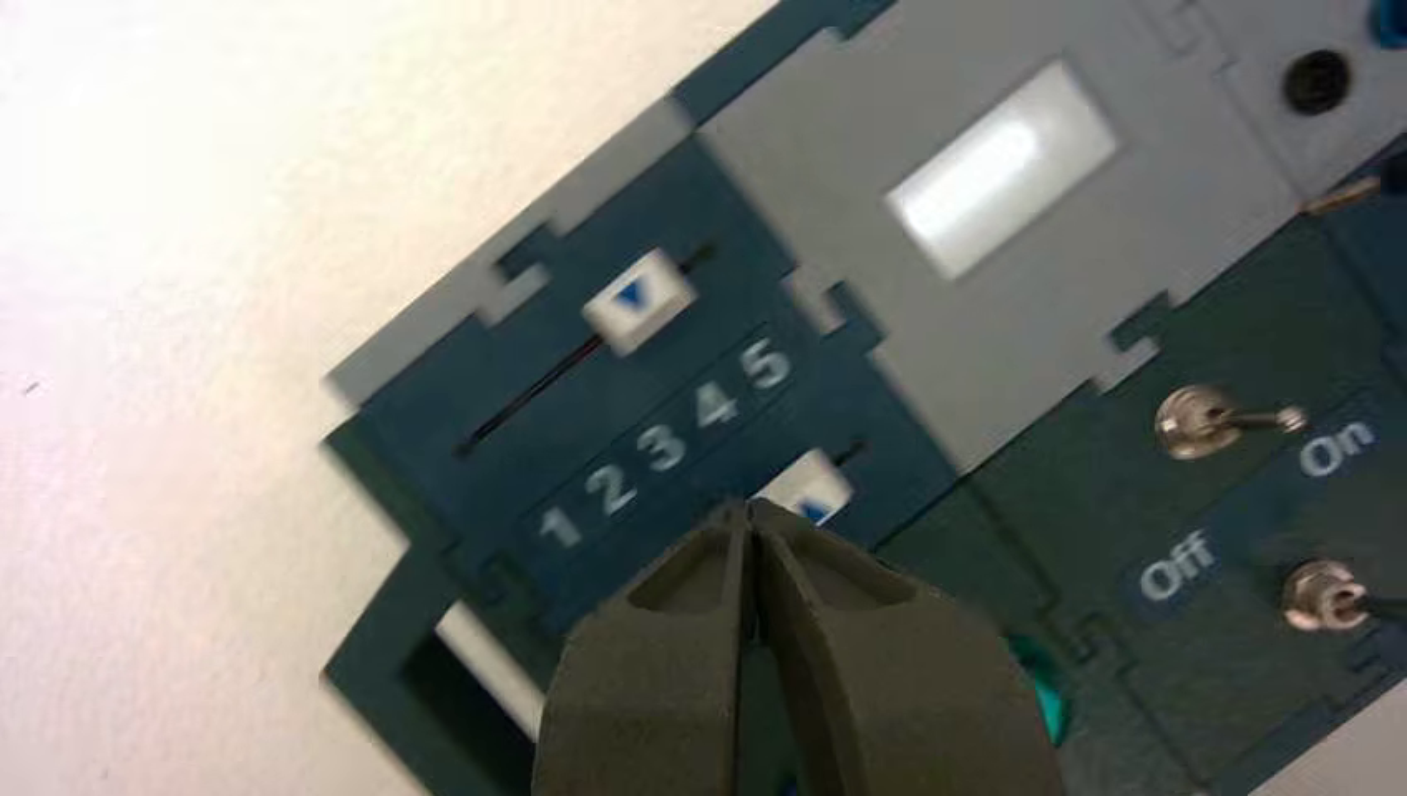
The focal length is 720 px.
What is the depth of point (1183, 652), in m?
0.17
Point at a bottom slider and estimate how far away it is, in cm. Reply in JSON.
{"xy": [815, 490], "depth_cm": 15.1}
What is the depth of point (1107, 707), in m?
0.17
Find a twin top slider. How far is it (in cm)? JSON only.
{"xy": [637, 302], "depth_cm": 14.5}
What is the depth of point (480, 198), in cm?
24.2
